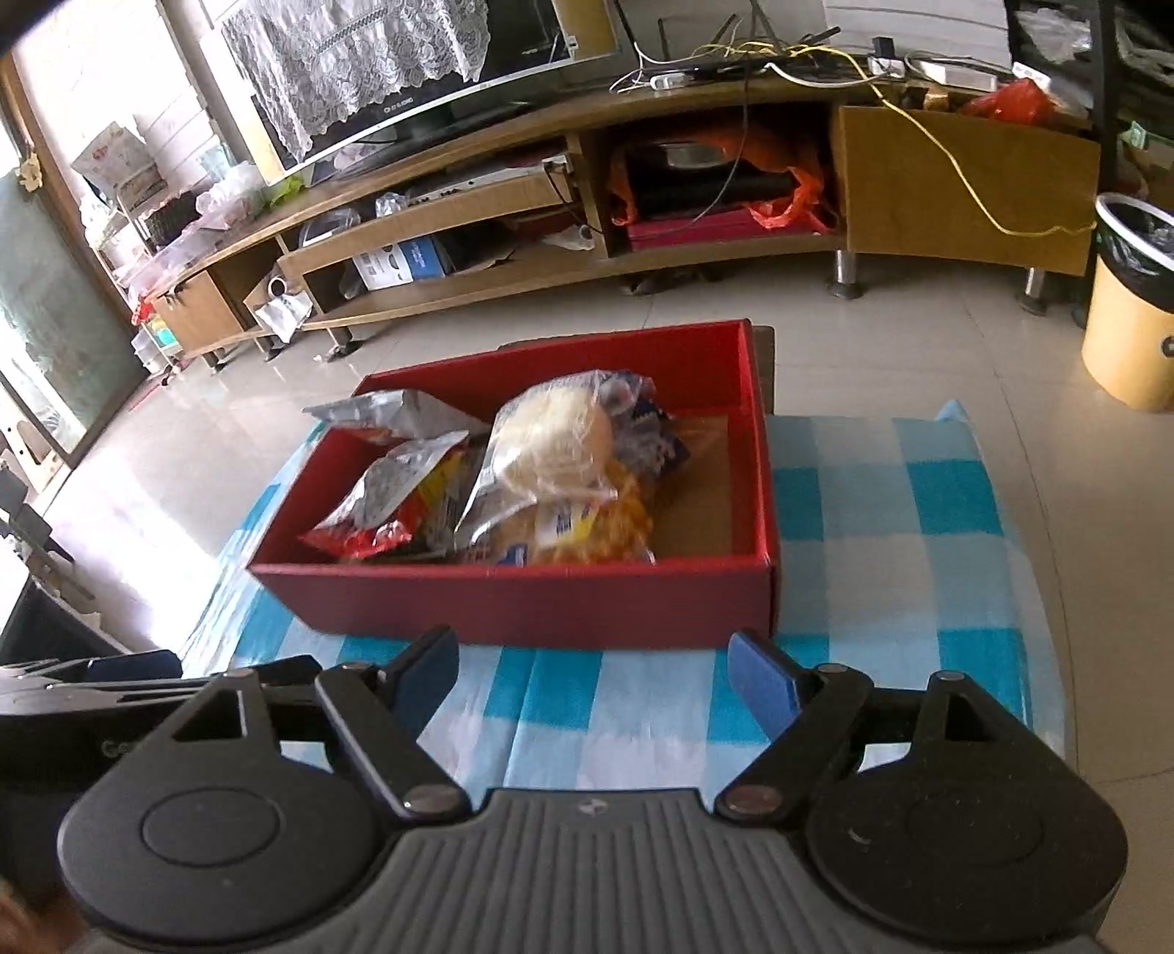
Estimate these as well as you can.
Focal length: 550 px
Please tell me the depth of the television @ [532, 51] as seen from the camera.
approx. 28.1 inches

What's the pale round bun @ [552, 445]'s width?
approx. 2.2 inches

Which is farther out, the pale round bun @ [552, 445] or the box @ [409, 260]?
the box

